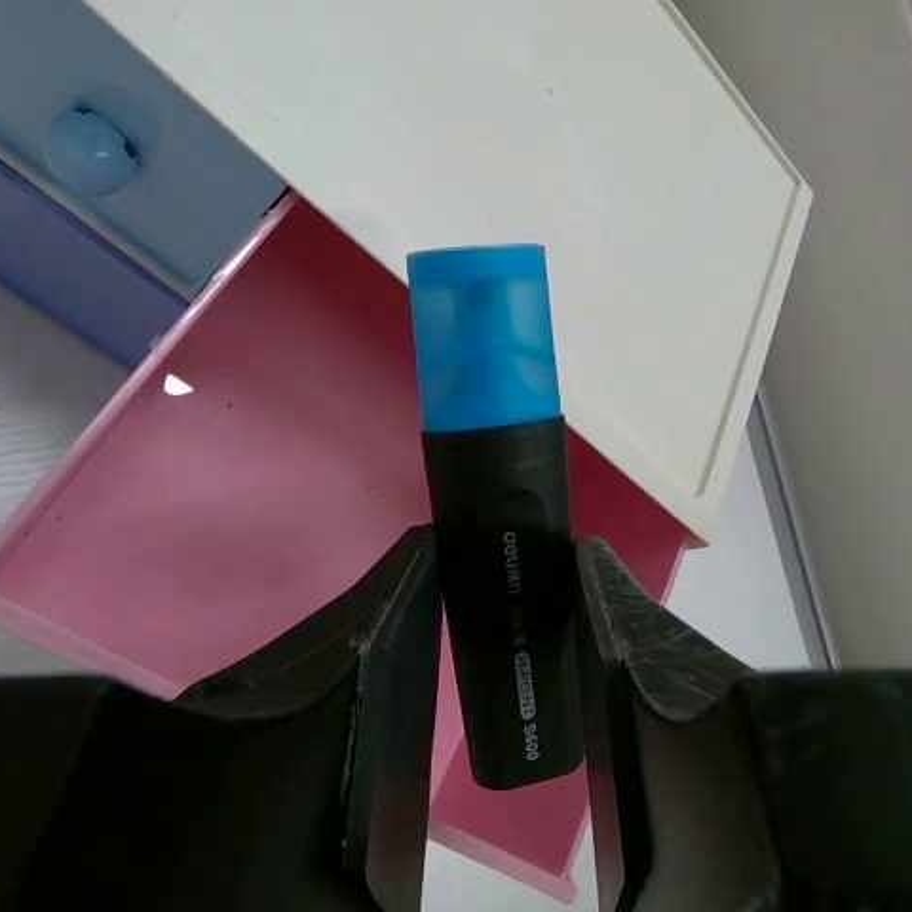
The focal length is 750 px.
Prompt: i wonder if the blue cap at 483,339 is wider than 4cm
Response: No.

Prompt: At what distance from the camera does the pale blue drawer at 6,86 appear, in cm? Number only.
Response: 16.9

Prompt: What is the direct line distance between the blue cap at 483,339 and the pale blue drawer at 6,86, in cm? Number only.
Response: 13.6

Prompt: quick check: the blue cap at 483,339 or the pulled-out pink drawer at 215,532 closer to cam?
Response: blue cap

